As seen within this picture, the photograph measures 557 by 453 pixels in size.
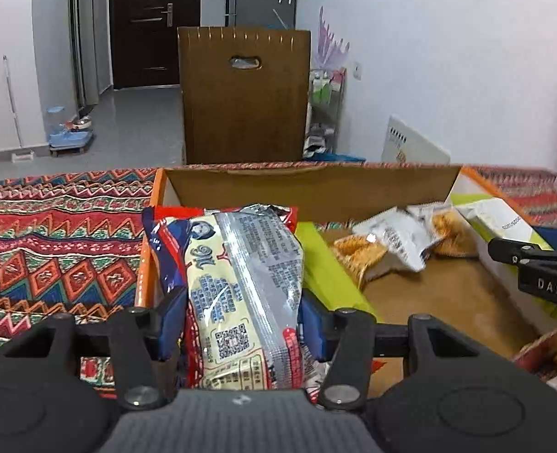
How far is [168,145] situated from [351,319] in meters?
2.51

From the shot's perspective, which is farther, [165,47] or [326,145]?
[165,47]

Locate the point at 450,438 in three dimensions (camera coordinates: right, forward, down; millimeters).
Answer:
(31, 45, 36)

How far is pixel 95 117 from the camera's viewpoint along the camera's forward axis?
9.491ft

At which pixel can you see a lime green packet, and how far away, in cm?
[333, 278], 25.1 cm

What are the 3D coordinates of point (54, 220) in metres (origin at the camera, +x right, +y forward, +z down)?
(-0.239, 0.309, -0.005)

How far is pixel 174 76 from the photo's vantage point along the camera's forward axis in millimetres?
3993

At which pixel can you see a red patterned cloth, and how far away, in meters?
[17, 237], 0.278 meters

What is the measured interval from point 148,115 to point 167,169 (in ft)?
10.10

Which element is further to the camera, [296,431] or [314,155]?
[314,155]

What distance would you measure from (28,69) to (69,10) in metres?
1.00

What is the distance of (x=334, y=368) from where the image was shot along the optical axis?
2.86 inches

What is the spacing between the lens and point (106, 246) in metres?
0.29

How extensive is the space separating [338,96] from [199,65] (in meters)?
1.12

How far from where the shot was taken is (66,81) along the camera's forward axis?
236.9 centimetres

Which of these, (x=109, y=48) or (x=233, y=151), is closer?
(x=233, y=151)

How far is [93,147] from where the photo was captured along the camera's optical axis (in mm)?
2273

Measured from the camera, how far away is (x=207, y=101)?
91.4cm

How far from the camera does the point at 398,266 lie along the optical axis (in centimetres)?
28.0

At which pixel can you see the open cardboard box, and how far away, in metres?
(310, 186), 0.317 metres
